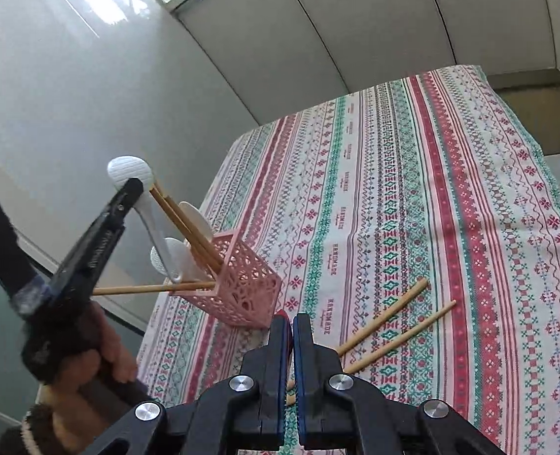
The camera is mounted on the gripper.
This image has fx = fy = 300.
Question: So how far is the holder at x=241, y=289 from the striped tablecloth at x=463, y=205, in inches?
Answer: About 11 in.

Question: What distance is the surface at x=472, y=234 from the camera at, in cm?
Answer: It's about 28 cm away.

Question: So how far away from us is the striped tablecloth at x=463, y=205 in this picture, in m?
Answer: Roughly 0.31 m.

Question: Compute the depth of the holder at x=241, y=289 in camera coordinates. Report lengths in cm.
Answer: Maybe 32 cm.

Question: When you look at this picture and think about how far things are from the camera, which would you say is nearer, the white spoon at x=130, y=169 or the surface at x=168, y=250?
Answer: Closer: the white spoon at x=130, y=169

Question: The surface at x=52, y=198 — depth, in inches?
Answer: I'd estimate 20 in.

